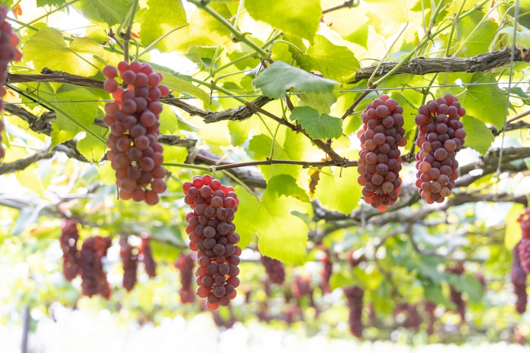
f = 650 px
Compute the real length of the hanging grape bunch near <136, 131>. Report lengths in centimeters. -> 19.5 centimeters
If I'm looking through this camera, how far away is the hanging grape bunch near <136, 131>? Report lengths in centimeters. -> 90.7 centimeters
